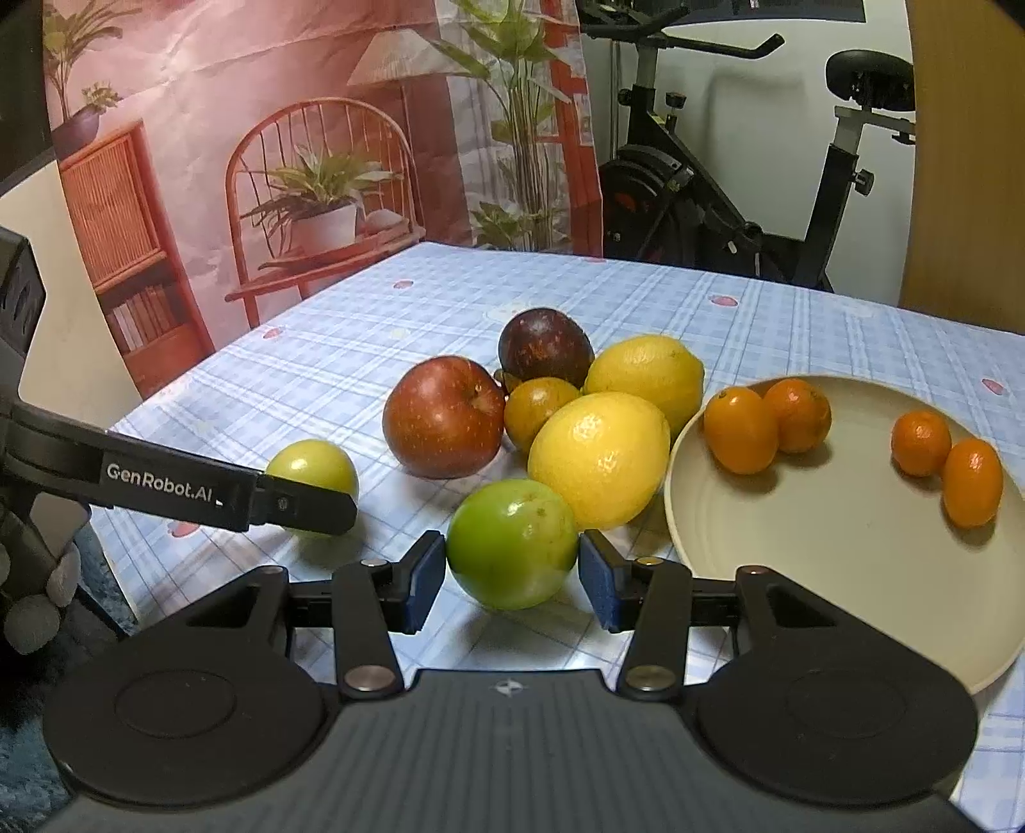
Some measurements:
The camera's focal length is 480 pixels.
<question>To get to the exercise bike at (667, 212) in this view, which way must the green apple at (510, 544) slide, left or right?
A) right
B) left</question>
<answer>A</answer>
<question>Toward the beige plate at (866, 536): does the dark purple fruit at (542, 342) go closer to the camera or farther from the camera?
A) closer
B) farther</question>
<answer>A</answer>
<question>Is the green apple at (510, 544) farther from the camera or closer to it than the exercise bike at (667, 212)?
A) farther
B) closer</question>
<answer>B</answer>
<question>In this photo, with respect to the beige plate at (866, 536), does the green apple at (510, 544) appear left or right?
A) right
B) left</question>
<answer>B</answer>
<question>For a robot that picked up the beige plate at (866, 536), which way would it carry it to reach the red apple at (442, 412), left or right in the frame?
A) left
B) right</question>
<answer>A</answer>
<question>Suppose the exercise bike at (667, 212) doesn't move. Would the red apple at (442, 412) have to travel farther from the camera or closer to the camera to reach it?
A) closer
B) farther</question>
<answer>B</answer>
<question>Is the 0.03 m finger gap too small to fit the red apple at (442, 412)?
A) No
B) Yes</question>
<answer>B</answer>
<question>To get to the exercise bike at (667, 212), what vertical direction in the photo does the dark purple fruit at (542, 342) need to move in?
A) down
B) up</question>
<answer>B</answer>
